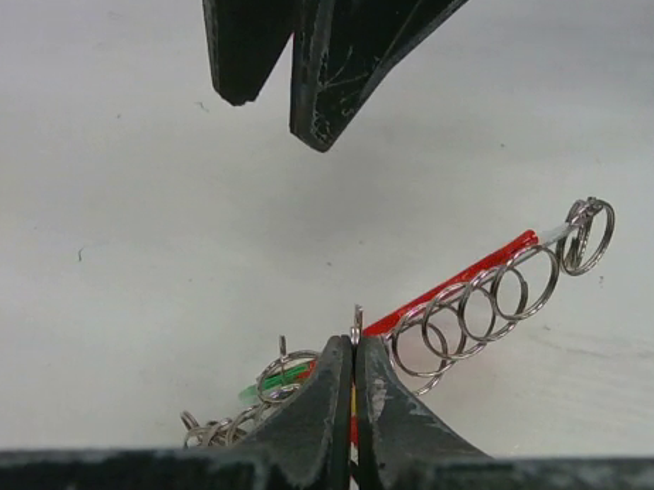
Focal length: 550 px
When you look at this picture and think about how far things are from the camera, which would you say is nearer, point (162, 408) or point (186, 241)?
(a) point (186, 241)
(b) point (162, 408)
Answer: (b) point (162, 408)
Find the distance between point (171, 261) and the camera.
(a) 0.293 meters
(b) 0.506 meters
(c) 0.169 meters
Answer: (a) 0.293 meters
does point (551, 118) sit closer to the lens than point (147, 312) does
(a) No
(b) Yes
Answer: (a) No
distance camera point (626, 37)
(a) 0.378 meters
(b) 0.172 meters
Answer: (a) 0.378 meters
